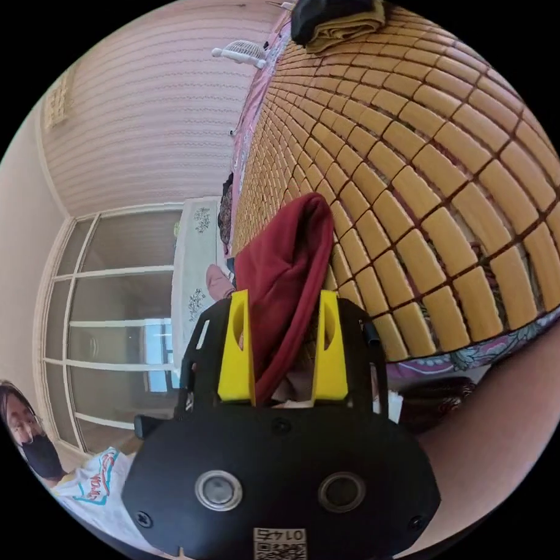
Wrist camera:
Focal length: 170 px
distance camera to the spot at pixel <429, 237>: 74 mm
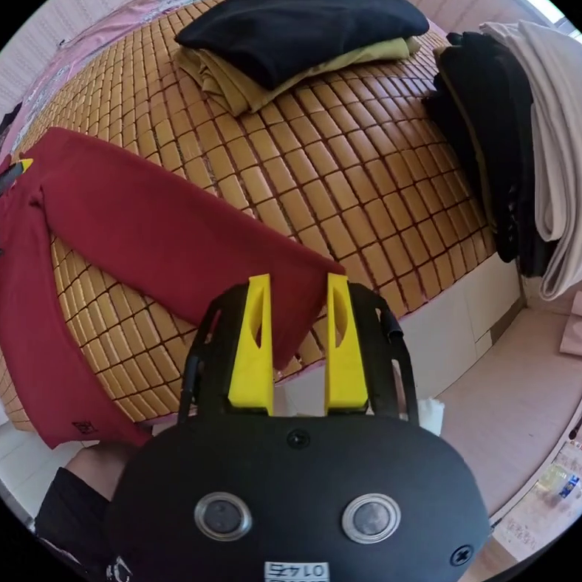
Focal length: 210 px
distance camera to the spot at pixel <177, 304>: 151 mm
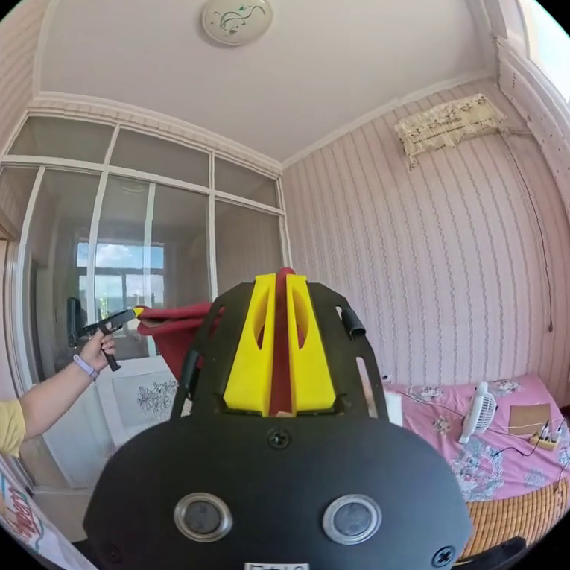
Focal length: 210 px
distance camera to the spot at pixel <230, 387>: 63 mm
